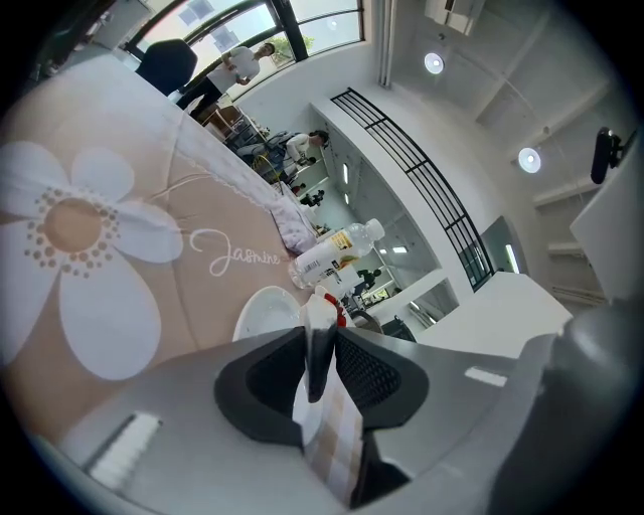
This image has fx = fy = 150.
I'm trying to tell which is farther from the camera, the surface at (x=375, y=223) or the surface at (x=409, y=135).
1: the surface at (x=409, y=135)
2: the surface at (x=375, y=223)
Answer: 1
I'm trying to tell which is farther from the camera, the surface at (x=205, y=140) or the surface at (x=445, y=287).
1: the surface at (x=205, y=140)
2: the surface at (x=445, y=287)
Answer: 2
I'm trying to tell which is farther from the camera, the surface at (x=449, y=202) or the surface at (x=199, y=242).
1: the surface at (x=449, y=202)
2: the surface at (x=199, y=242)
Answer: 1
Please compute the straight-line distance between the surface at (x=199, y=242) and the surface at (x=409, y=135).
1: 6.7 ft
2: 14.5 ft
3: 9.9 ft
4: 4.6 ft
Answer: 2
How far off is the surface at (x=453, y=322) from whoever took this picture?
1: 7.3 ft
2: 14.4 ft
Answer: 1
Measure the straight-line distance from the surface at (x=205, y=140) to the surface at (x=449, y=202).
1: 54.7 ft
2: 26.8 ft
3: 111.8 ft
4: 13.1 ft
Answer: 4
